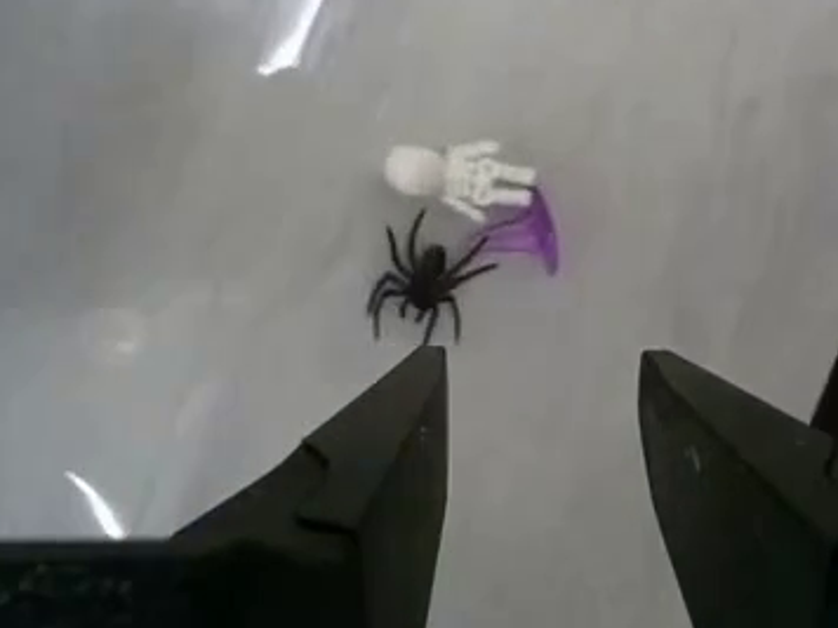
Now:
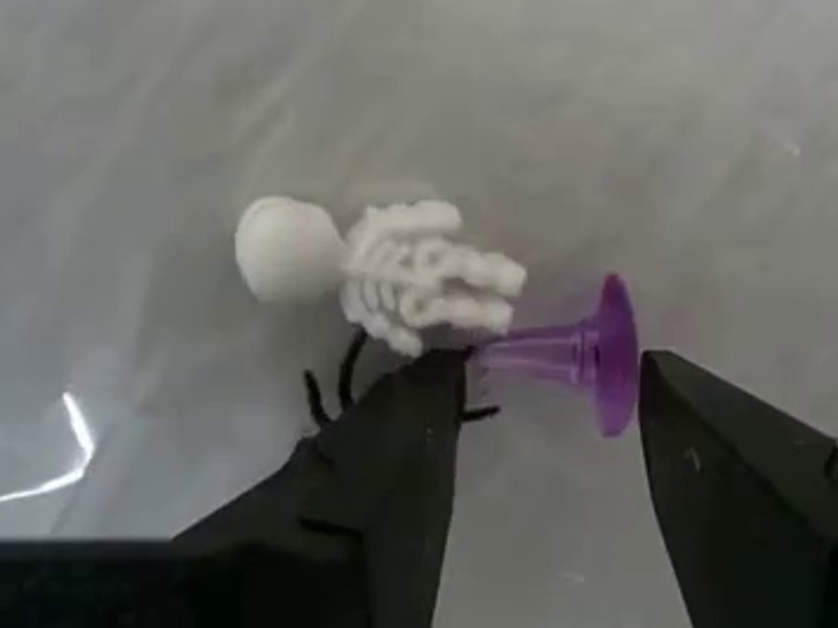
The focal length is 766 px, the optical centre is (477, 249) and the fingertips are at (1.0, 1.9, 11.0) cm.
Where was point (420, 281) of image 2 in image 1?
[481, 181]
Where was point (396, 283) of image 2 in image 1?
[470, 183]
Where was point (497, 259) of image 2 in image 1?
[520, 167]
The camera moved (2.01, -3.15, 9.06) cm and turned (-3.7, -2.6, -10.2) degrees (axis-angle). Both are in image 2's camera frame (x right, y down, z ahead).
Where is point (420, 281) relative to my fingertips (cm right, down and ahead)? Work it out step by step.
Match in image 1: (481, 181)
Lens distortion: small
Without the rotation = (481, 181) rotated by (3.7, 2.6, 10.2) degrees = (532, 136)
Shift in y = 136 - 281 = -145 px
Pixels from centre = 136 - 249 = -113 px
Depth = (focal length × move down - pixels from centre × move ahead) / shift = (766 × (-3.15) - (-113) × 9.06) / (-145) = (-2412.9 - (-1023.78)) / (-145) = -1389.12 / (-145) = 9.6 cm
Right of the camera = (x - centre x) × depth / focal length = (420 - 477) × 9.6 / 766 = -0.7 cm
Down from the camera = (y - centre y) × depth / focal length = (281 - 249) × 9.6 / 766 = 0.4 cm
Offset = (right, down, depth) - fingertips = (-0.7, 0.4, 9.6) - (1.0, 1.9, 11.0) = (-1.7, -1.5, -1.4) cm
Between the fingers? no
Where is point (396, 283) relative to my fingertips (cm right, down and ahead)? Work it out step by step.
Match in image 1: (470, 183)
Lens distortion: small
Without the rotation = (470, 183) rotated by (3.7, 2.6, 10.2) degrees = (521, 136)
Shift in y = 136 - 283 = -147 px
Pixels from centre = 136 - 249 = -113 px
Depth = (focal length × move down - pixels from centre × move ahead) / shift = (766 × (-3.15) - (-113) × 9.06) / (-147) = (-2412.9 - (-1023.78)) / (-147) = -1389.12 / (-147) = 9.4 cm
Right of the camera = (x - centre x) × depth / focal length = (396 - 477) × 9.4 / 766 = -1.0 cm
Down from the camera = (y - centre y) × depth / focal length = (283 - 249) × 9.4 / 766 = 0.4 cm
Offset = (right, down, depth) - fingertips = (-1.0, 0.4, 9.4) - (1.0, 1.9, 11.0) = (-2.0, -1.5, -1.6) cm
Between the fingers? no
